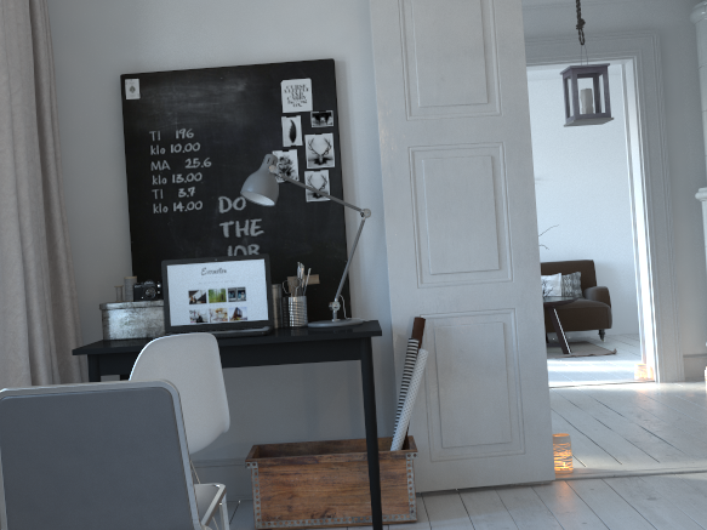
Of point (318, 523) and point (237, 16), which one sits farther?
point (237, 16)

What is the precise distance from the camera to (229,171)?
4.70m

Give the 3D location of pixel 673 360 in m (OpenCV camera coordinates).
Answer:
(2.26, 0.68, 7.74)

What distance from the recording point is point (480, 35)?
183 inches

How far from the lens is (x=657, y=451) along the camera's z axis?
5.29 metres

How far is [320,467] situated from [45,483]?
6.11 feet

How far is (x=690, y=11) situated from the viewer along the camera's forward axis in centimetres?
777

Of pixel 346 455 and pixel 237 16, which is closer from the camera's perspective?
pixel 346 455

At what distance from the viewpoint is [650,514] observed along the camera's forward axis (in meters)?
4.10

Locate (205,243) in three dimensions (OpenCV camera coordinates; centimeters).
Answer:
(-65, -10, 470)

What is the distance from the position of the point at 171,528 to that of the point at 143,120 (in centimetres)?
262

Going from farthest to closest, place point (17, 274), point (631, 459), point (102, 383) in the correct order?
point (631, 459)
point (17, 274)
point (102, 383)

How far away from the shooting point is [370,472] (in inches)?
159

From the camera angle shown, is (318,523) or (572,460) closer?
(318,523)

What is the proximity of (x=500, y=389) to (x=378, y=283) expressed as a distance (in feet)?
2.28

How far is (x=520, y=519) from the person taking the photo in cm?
414

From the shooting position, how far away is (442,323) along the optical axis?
462 centimetres

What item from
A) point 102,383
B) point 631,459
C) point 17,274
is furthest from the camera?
point 631,459

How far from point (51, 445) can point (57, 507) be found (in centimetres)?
15

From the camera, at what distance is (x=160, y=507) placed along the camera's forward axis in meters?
2.43

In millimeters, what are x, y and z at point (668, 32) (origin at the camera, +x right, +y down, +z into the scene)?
(2254, -1669, 7776)

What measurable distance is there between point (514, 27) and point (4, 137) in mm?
2198

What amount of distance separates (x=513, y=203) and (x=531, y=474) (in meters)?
1.17
